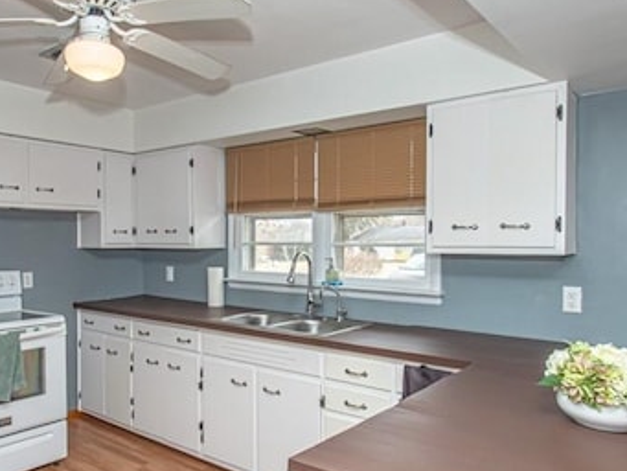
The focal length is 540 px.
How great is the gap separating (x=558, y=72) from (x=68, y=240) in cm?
336

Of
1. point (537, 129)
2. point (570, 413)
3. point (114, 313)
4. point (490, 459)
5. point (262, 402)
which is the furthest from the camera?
point (114, 313)

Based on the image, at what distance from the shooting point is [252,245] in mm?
3916

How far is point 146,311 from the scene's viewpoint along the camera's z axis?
11.6 ft

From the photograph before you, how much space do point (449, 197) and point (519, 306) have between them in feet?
2.12

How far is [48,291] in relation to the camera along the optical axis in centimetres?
383

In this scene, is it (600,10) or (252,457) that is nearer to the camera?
(600,10)

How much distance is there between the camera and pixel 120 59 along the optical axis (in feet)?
6.13

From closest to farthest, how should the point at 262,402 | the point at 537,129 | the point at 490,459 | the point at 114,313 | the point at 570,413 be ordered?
1. the point at 490,459
2. the point at 570,413
3. the point at 537,129
4. the point at 262,402
5. the point at 114,313

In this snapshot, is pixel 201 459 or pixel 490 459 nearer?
pixel 490 459

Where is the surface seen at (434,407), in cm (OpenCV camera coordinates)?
(35, 50, 158)

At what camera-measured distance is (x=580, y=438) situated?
4.45 ft

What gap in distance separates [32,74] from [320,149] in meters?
1.76

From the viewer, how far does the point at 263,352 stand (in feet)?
9.53

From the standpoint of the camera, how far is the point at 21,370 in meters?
2.90

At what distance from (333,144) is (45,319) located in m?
2.03

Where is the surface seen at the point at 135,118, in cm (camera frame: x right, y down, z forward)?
(-134, -86, 400)

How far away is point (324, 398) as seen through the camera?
105 inches

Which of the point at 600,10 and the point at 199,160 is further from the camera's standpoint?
the point at 199,160

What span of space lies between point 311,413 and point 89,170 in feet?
7.67

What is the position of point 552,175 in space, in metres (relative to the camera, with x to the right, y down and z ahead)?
(0.99, -0.24, 2.37)

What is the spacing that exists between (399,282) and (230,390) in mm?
1149

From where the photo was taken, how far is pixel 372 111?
2821 mm
